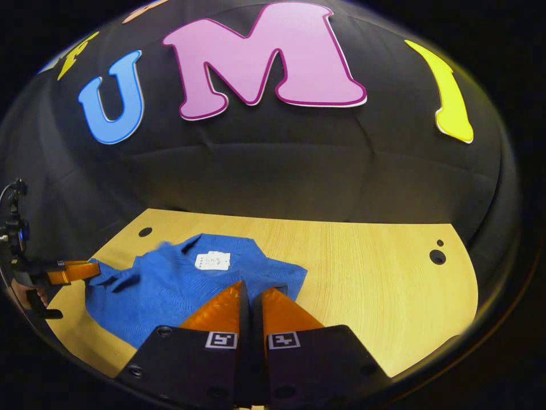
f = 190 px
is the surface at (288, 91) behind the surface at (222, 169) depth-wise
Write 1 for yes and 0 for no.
0

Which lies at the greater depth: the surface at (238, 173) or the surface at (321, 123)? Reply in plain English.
The surface at (238, 173), it's more distant.

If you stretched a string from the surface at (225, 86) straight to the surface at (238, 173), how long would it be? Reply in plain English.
I'd say 223 mm.

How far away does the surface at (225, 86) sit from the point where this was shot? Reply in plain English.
Maybe 263 mm.

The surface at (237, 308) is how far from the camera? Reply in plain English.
That's 95 mm.

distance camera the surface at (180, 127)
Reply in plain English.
About 335 mm from the camera.

